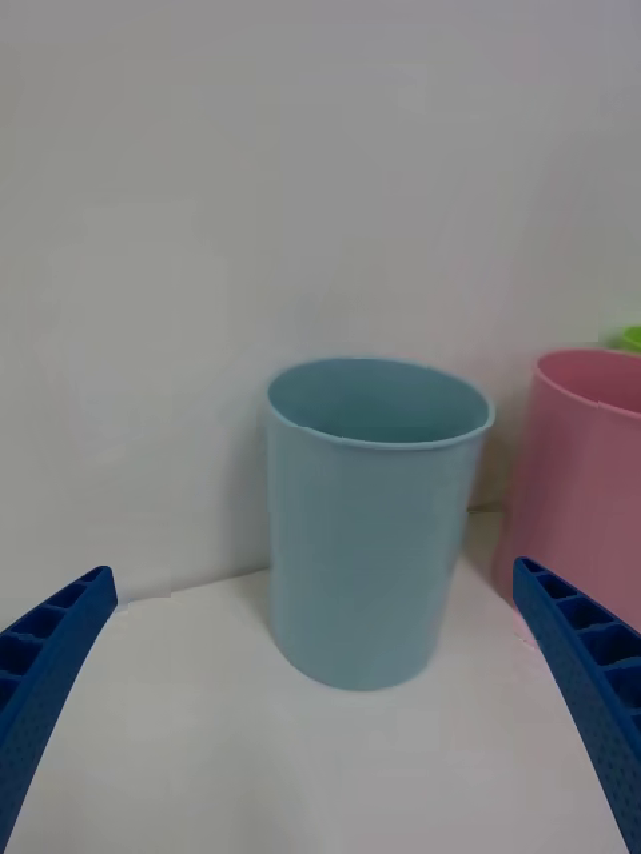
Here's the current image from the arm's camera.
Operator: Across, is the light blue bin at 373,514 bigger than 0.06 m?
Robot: Yes
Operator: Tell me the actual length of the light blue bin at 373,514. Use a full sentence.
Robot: Based on the photo, the length of the light blue bin at 373,514 is estimated at 0.269 m.
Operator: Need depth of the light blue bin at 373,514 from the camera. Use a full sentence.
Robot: The light blue bin at 373,514 has a depth from the camera of 0.335 m.
